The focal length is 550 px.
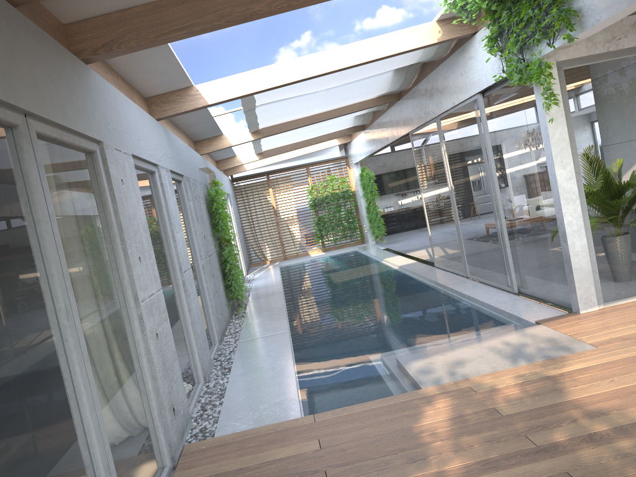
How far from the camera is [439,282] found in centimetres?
939

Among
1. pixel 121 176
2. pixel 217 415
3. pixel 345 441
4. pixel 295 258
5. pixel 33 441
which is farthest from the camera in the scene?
pixel 295 258

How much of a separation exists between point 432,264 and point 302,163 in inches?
340

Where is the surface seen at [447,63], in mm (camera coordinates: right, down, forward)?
(1910, -2579, 8123)

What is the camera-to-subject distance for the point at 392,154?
21.0 m

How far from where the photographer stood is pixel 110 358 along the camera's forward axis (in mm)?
3445

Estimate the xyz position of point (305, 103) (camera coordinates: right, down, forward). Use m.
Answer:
(-0.21, -2.34, 9.53)

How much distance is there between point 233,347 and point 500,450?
15.8 ft

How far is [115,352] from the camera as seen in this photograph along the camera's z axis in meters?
3.56

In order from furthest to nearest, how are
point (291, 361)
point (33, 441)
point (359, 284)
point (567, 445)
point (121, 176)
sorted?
1. point (359, 284)
2. point (291, 361)
3. point (121, 176)
4. point (567, 445)
5. point (33, 441)

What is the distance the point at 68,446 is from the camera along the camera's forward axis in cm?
261

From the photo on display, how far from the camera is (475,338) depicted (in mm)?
6041

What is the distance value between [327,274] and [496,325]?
7.52m

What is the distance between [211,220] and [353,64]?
4.11 m

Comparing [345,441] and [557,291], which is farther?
[557,291]

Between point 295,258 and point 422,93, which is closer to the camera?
point 422,93

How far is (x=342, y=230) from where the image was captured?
62.6 ft

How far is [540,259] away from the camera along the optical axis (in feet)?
22.0

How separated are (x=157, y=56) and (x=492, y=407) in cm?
428

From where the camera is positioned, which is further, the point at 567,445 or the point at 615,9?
the point at 615,9

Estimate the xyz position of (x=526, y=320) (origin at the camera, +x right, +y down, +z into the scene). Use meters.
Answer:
(2.33, 0.91, 6.15)

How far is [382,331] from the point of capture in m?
7.13

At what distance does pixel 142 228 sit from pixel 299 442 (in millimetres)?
2173
